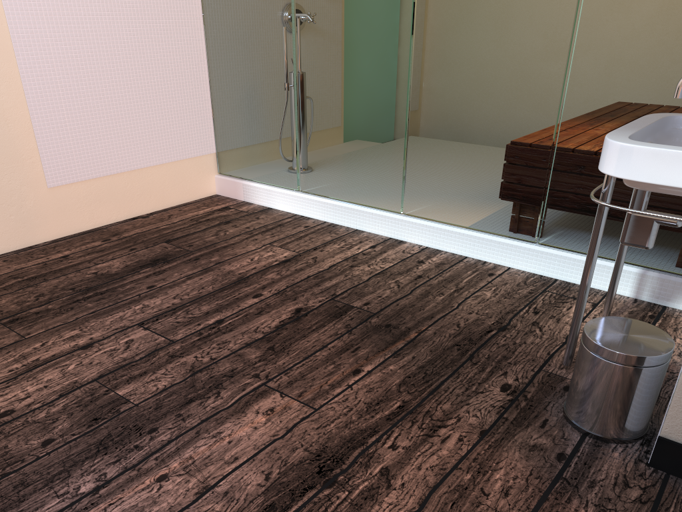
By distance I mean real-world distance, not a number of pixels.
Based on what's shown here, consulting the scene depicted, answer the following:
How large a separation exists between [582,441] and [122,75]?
271cm

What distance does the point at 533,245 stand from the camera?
8.41 ft

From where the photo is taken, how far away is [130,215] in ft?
10.8

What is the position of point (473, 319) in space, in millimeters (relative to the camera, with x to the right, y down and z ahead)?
(495, 149, 2200)

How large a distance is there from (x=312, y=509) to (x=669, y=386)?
1.18 m

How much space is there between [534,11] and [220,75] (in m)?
1.83

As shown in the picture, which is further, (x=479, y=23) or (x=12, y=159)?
(x=12, y=159)

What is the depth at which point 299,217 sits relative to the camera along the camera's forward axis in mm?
3304

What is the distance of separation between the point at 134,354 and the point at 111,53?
1746mm

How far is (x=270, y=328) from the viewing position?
213 centimetres

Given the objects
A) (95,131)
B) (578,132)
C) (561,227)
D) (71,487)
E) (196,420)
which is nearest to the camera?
(71,487)

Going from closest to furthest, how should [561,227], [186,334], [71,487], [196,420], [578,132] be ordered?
[71,487]
[196,420]
[186,334]
[578,132]
[561,227]

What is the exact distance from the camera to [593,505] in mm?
1383

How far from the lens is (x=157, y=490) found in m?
1.42

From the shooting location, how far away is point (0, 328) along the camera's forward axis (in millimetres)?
2125

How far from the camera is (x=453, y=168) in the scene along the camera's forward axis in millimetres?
2676

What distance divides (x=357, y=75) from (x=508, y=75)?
2.47 feet

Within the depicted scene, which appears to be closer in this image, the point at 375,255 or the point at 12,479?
the point at 12,479

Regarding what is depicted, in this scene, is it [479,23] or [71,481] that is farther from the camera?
[479,23]

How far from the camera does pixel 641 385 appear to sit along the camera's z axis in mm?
1474

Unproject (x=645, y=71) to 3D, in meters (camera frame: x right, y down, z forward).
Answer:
(1.08, -0.74, 2.09)

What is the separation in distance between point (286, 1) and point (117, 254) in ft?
4.90

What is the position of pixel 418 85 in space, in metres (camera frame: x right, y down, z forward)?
(0.35, -0.87, 2.64)
